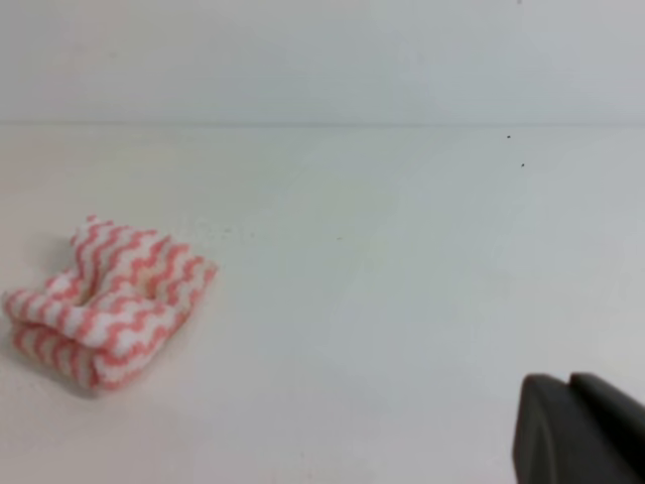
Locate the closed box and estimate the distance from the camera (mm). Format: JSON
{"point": null, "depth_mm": null}
What's the camera's distance to the spot at pixel 195,114? Measure in mm. Format: JSON
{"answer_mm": 585}
Give a pixel on the rag, and its distance along the optical axis in mm. Format: JSON
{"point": [106, 308], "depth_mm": 325}
how far away is the spot at pixel 360,288 from the camera in this shot
Measure in mm. Format: JSON
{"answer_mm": 393}
